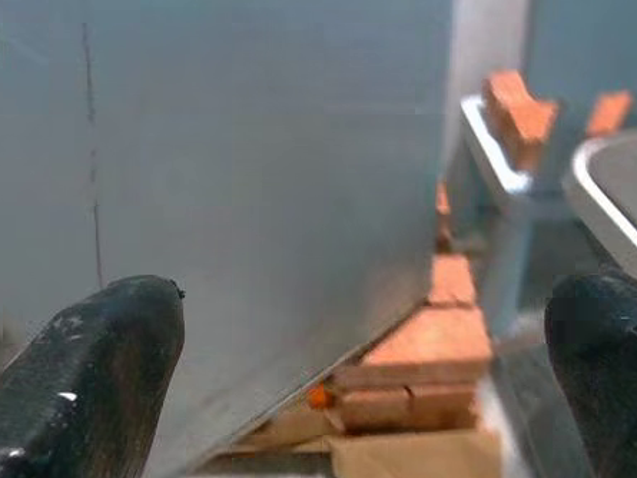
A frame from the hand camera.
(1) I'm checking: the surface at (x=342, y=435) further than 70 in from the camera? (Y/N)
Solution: N.
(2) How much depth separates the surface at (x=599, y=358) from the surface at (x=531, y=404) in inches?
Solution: 29.9
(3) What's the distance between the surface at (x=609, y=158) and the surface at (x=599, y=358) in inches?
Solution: 25.1
